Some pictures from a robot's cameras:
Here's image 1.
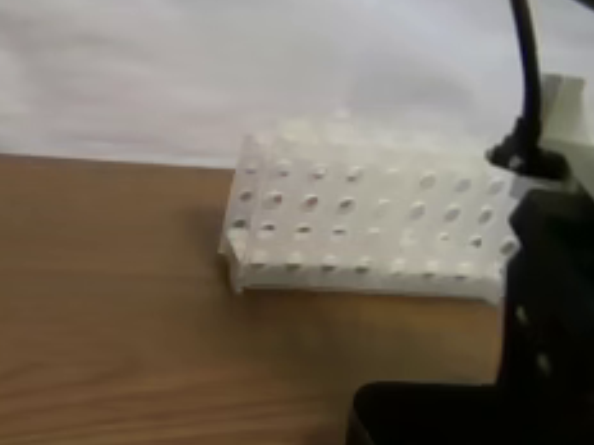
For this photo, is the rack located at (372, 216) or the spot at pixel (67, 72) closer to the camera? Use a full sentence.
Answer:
Of the rack located at (372, 216) and the spot at pixel (67, 72), the one in front from the camera's view is the rack located at (372, 216).
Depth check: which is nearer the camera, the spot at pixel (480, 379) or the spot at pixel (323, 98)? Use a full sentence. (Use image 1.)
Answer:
Of the spot at pixel (480, 379) and the spot at pixel (323, 98), the one in front from the camera's view is the spot at pixel (480, 379).
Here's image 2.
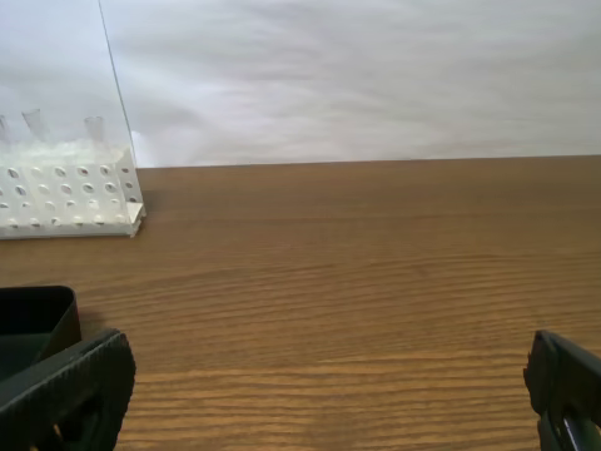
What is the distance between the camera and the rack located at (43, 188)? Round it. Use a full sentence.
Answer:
The camera depth at the rack located at (43, 188) is 0.44 m.
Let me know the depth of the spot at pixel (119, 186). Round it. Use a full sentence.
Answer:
The spot at pixel (119, 186) sits 0.44 m from the camera.
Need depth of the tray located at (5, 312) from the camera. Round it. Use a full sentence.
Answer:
By my estimate, the tray located at (5, 312) is 0.33 m from the camera.
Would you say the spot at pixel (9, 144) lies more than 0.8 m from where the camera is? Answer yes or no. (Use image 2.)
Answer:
No.
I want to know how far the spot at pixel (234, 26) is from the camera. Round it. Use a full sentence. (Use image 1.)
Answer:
The range from the camera to the spot at pixel (234, 26) is 0.62 m.
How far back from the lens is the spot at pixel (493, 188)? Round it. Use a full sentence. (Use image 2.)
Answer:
The distance between the lens and the spot at pixel (493, 188) is 0.56 m.
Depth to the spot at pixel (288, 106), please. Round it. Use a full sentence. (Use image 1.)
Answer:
The depth of the spot at pixel (288, 106) is 0.66 m.
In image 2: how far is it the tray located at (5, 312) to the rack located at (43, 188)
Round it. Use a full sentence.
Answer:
The estimated distance from the rack located at (43, 188) to the tray located at (5, 312) is 0.16 m.
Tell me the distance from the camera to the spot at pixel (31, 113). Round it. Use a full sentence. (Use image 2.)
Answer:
The spot at pixel (31, 113) lies at roughly 0.57 m from the camera.
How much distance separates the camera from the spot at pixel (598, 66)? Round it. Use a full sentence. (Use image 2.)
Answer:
The depth of the spot at pixel (598, 66) is 0.58 m.
